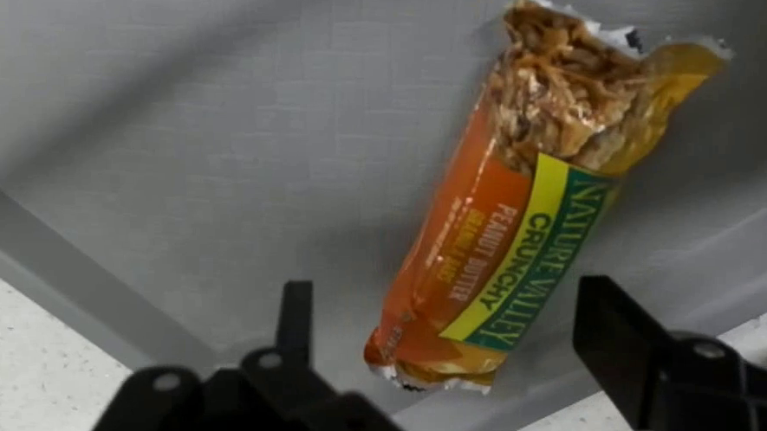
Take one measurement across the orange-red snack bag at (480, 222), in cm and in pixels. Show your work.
True size ≈ 12.3 cm
Endpoints: (374, 368), (621, 29)
Size in the image = √((621 − 374)² + (368 − 29)²) = 419 px
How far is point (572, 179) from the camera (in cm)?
15.5
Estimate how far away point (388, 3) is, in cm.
16.6
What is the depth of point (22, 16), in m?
0.18
